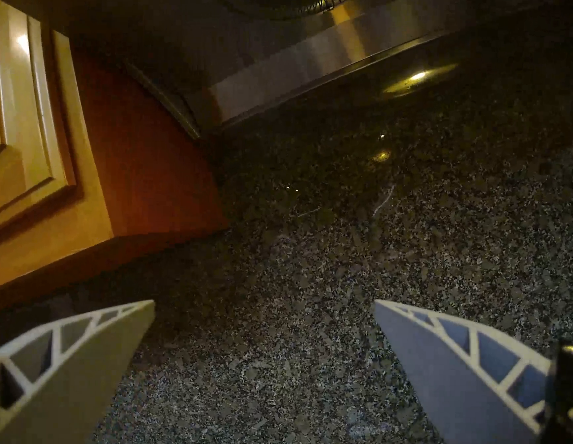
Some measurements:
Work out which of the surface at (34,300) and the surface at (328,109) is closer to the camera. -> The surface at (328,109).
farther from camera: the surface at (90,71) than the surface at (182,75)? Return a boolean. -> False
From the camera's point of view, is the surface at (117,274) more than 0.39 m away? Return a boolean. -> True
